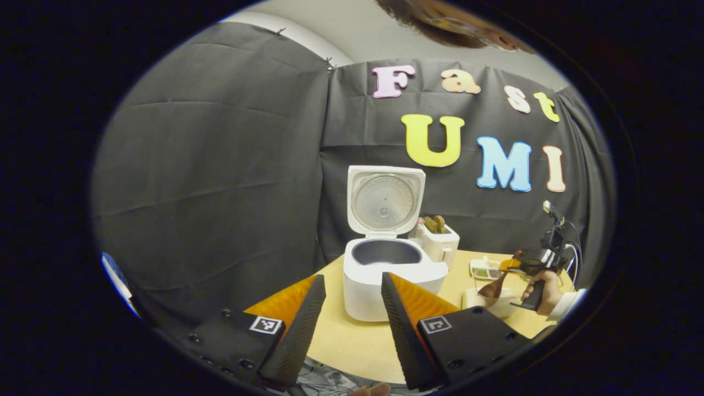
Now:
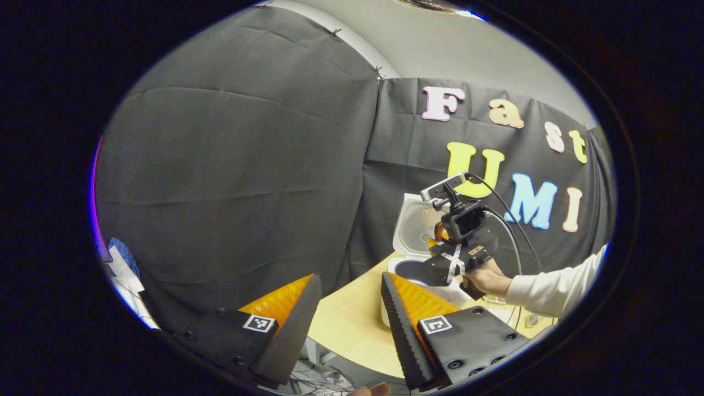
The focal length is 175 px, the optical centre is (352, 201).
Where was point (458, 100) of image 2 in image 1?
[409, 75]
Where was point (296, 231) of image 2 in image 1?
[257, 226]
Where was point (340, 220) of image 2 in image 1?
[305, 211]
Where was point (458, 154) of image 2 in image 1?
[414, 125]
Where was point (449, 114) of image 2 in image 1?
[400, 90]
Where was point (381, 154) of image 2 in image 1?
[337, 139]
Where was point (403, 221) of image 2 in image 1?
[353, 196]
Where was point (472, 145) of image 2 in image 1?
[427, 115]
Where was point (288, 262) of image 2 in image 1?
[257, 260]
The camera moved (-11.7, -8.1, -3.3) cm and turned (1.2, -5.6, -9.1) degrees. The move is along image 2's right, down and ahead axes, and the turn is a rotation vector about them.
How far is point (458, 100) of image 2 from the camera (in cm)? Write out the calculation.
In image 1: (409, 75)
Lens distortion: too large to triangulate
Depth by eye ≈ 83.1 cm
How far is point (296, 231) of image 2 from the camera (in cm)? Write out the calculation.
In image 1: (257, 226)
Lens distortion: too large to triangulate
Depth by eye ≈ 80.4 cm
